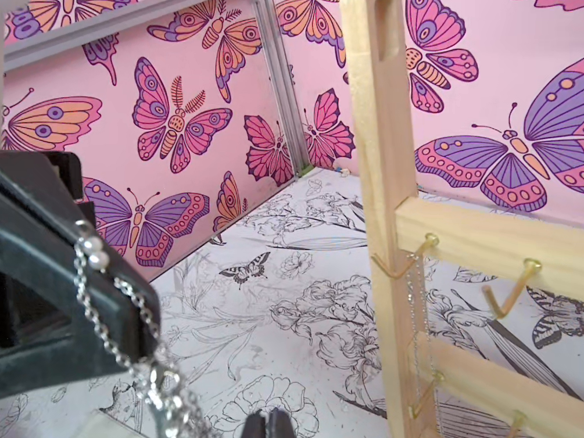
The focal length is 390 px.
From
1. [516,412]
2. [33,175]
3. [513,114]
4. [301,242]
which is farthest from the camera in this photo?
[301,242]

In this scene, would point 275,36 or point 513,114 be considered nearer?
point 513,114

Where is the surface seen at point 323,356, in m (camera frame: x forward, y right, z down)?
(0.473, 0.036, 0.153)

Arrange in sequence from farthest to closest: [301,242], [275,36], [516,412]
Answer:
[275,36] > [301,242] > [516,412]

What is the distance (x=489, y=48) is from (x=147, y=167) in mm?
582

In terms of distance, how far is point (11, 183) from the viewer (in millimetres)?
101

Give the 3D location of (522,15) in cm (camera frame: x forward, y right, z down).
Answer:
(50.7, 28.6, -23.7)

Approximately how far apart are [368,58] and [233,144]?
2.306 feet

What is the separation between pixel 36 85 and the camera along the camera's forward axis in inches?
22.56

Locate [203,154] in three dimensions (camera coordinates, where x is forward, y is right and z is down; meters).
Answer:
(0.794, -0.185, -0.124)

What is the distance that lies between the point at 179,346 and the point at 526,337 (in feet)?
1.383

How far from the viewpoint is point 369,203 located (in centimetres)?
19.2

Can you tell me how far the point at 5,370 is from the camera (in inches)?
3.53

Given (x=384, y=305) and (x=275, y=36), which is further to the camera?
(x=275, y=36)

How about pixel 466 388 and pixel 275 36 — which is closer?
pixel 466 388

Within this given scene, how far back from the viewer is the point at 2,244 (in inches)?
3.28

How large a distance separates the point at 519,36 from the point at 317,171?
439mm

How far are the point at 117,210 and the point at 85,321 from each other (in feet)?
2.227

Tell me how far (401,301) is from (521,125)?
471mm

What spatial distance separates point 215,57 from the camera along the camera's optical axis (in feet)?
2.504

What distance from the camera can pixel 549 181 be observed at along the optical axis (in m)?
0.581

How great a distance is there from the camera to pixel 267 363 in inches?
19.00

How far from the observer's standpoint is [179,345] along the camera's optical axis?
21.34 inches
